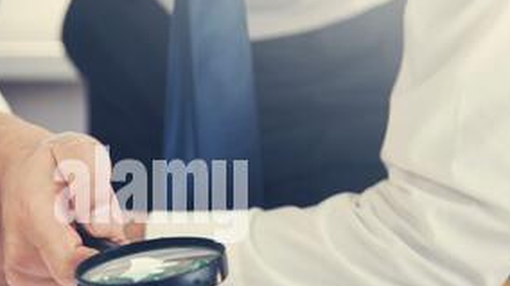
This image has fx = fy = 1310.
The magnifying glass lens lies at roughly 87.5cm from the camera.
The spot at pixel (466, 216) lies at roughly 99.4cm from the camera.
The spot at pixel (482, 229) lies at roughly 99.7cm from the camera.
The spot at pixel (385, 270) lies at roughly 101.4cm from the camera.
The spot at pixel (408, 265) lies at roughly 100.9cm from the camera.
